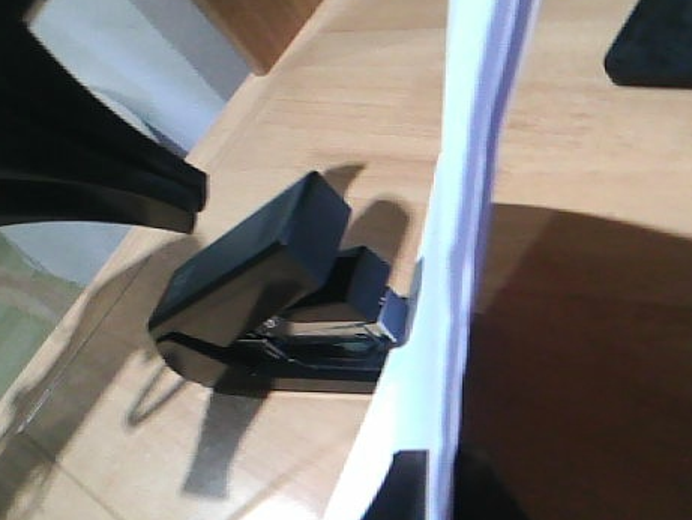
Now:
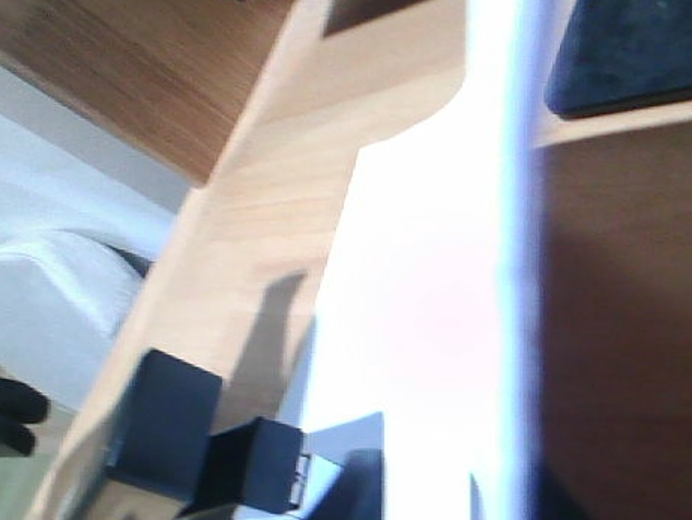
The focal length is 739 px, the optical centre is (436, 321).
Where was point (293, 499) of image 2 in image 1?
[374, 316]
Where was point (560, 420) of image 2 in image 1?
[577, 300]
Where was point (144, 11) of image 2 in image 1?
out of view
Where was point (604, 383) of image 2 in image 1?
[615, 280]
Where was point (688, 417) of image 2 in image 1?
[674, 308]
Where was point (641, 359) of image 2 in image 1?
[646, 267]
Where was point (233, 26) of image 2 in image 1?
out of view
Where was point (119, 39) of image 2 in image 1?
out of view
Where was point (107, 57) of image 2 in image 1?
out of view
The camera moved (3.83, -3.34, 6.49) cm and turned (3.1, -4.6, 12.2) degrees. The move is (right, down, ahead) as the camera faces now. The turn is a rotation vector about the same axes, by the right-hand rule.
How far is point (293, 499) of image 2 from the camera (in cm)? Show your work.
Match in image 1: (374, 316)
Lens distortion: small
With the camera's turn undone = (374, 316) rotated by (-3.1, 4.6, -12.2) degrees = (438, 363)
Parallax in x = 438 - 293 = 145 px
Pixels from centre = 438 - 436 = 2 px
Depth = (focal length × move right - pixels from centre × move ahead) / parallax = (739 × 3.83 - 2 × 6.49) / 145 = (2830.37 - 12.98) / 145 = 2817.39 / 145 = 19.4 cm
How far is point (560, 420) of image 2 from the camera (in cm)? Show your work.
Match in image 1: (577, 300)
Lens distortion: small
With the camera's turn undone = (577, 300) rotated by (-3.1, 4.6, -12.2) degrees = (635, 303)
Parallax in y = 303 - 420 = -117 px
Pixels from centre = 303 - 321 = -18 px
Depth = (focal length × move down - pixels from centre × move ahead) / parallax = (739 × (-3.34) - (-18) × 6.49) / (-117) = (-2468.26 - (-116.82)) / (-117) = -2351.44 / (-117) = 20.1 cm
